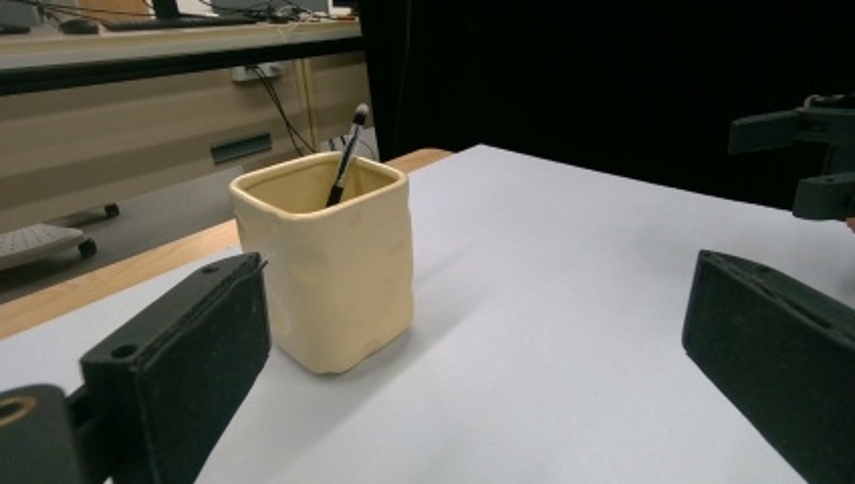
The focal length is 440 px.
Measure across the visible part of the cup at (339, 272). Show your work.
Physical size: about 13.3 cm
Opposite edges: (310, 155), (361, 360)
Size in pixels = sqrt((361 - 310)^2 + (360 - 155)^2) = 211 px
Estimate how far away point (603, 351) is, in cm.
27.9
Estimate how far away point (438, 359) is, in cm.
27.5
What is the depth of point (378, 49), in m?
1.38
